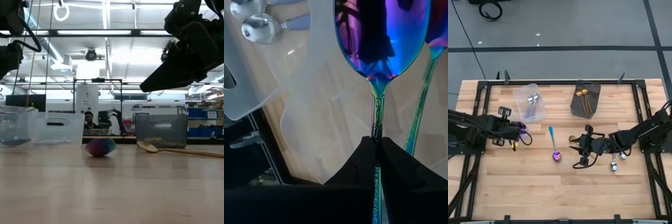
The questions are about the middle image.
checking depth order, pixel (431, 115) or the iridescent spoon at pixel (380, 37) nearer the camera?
The iridescent spoon at pixel (380, 37)
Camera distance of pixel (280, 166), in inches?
14.6 in
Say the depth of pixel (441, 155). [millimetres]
177 mm
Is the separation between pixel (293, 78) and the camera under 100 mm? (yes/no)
No
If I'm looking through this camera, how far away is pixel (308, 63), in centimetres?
23.7 cm
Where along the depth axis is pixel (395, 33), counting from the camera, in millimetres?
87 mm
